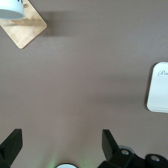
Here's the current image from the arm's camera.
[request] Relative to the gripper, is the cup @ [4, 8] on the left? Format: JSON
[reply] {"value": true}
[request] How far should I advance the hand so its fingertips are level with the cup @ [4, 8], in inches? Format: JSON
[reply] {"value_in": 6.4}
